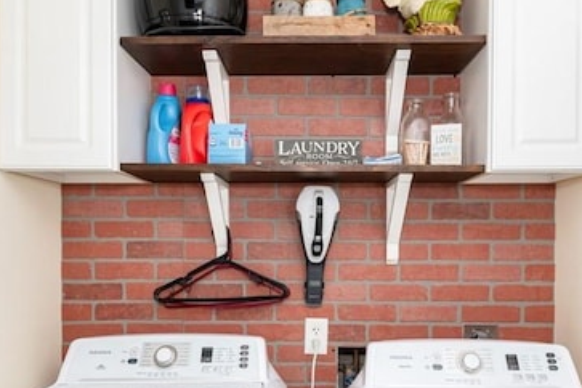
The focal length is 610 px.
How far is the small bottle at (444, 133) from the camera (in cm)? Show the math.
Edges: (446, 93), (446, 165)
Physical size: about 21.7 cm
Apparent size = 165 - 93 = 72 px
Distance from the camera = focal length * physical size / apparent size = 610 * 21.7 / 72 = 183.8 cm
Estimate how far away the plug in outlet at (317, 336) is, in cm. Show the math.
Edges: (316, 317), (315, 356)
Physical size: about 13.4 cm
Apparent size = sqrt((316 - 315)^2 + (356 - 317)^2) = 39 px
Distance from the camera = focal length * physical size / apparent size = 610 * 13.4 / 39 = 209.6 cm
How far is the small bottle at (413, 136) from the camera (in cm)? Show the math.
Edges: (414, 97), (414, 166)
Physical size: about 21.5 cm
Apparent size = 166 - 97 = 69 px
Distance from the camera = focal length * physical size / apparent size = 610 * 21.5 / 69 = 190.1 cm
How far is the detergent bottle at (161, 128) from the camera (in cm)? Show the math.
Edges: (165, 82), (161, 164)
Physical size: about 25.7 cm
Apparent size = sqrt((165 - 161)^2 + (164 - 82)^2) = 82 px
Distance from the camera = focal length * physical size / apparent size = 610 * 25.7 / 82 = 191.2 cm
